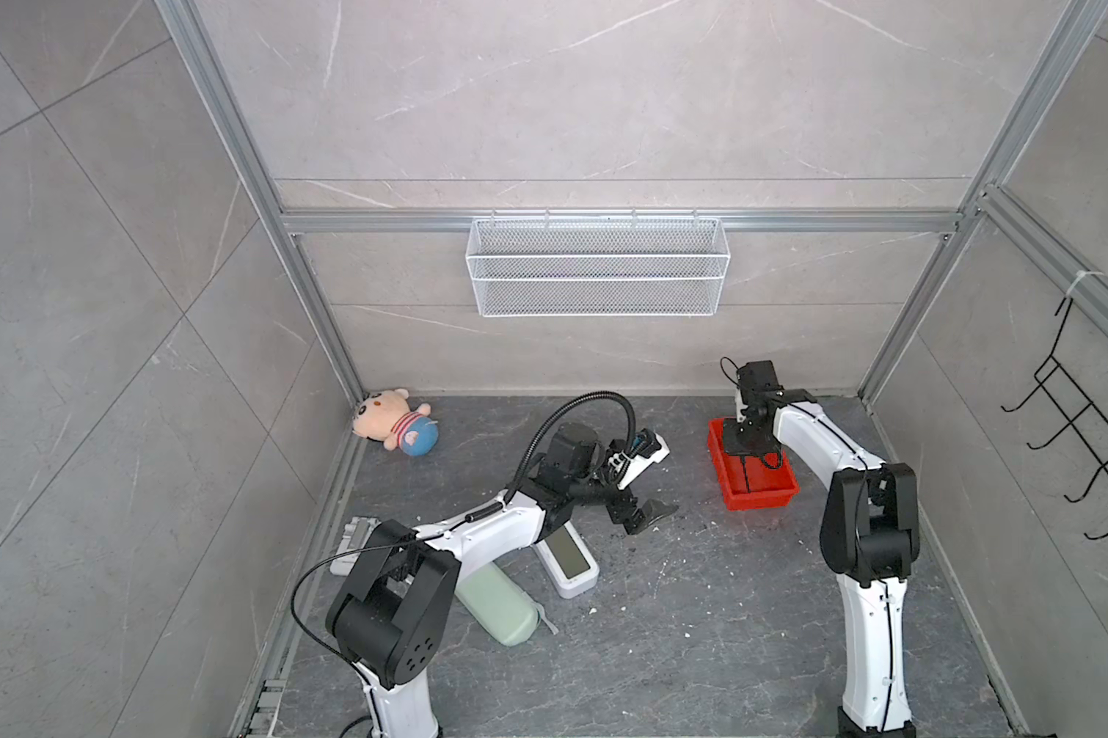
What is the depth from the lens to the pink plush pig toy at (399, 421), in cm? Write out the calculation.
Edges: (359, 401), (439, 441)
Real size ≈ 18.4 cm
Size in pixels = sqrt((439 - 359)^2 + (441 - 401)^2) = 89 px
Focal length ≈ 530 px
Distance from the camera = focal length * real size / size in pixels = 530 * 18.4 / 89 = 109.6 cm
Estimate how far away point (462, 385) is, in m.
1.26
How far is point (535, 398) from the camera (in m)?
1.23
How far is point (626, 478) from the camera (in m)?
0.77
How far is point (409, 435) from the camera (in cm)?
107.4
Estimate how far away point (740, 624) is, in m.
0.90
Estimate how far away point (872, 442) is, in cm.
115.9
